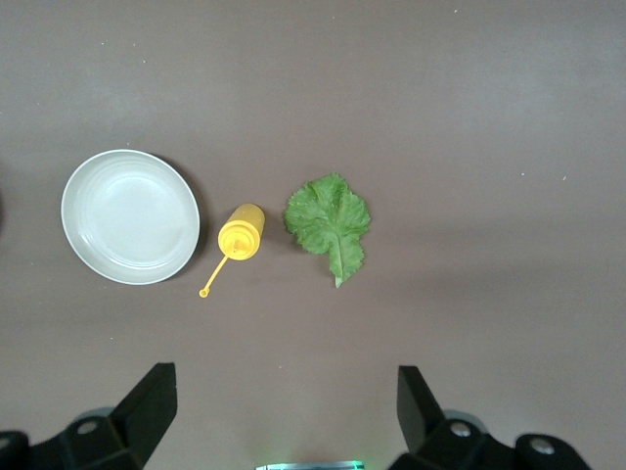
Query: Say whether the arm needs to shift left or right to align with the yellow mustard bottle. Tell me briefly.
Result: Left, no doubt.
Query: Say whether the arm needs to shift left or right to align with the leaf. Tell me briefly.
Result: Right, no doubt.
Query: How far must you still advance to be level with the leaf, in mm? Tell me briefly.
Result: About 387 millimetres along the axis.
Query: How far forward must the end effector still travel before its fingertips draw even with the yellow mustard bottle, in mm? Tell me briefly.
Result: Roughly 272 millimetres.
